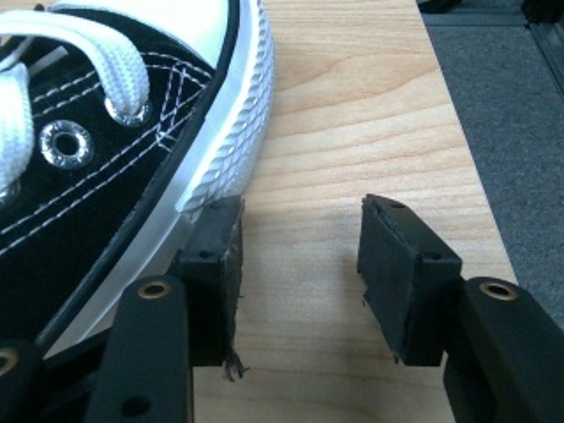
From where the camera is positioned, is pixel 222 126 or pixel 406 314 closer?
pixel 406 314

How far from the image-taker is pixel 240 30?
0.400 ft

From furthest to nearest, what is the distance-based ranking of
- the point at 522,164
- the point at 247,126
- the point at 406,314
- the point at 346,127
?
the point at 522,164, the point at 346,127, the point at 247,126, the point at 406,314

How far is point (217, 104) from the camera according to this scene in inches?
4.27

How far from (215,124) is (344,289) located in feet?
0.196

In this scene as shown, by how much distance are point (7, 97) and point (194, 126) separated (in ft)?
0.140

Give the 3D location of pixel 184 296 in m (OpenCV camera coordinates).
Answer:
(-0.016, 0.014, 0.064)

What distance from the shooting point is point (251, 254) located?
11.6cm

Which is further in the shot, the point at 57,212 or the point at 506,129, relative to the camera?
the point at 506,129

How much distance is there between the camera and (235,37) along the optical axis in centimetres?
11.8

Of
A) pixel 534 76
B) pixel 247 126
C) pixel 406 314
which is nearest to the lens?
pixel 406 314

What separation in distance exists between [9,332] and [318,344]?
71 mm

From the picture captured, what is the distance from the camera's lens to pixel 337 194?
12.7cm

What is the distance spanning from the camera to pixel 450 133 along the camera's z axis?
14.1 cm

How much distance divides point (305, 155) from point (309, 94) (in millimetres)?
31

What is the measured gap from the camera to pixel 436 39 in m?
1.122

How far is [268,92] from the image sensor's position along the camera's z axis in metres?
0.133

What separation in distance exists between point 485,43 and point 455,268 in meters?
1.278

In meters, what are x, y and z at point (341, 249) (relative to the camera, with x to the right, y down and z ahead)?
(0.018, 0.011, 0.118)

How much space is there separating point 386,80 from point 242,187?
0.077 meters

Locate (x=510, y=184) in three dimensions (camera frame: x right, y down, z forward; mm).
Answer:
(504, -61, 867)

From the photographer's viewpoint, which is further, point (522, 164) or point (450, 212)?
point (522, 164)

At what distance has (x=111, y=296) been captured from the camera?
0.087m
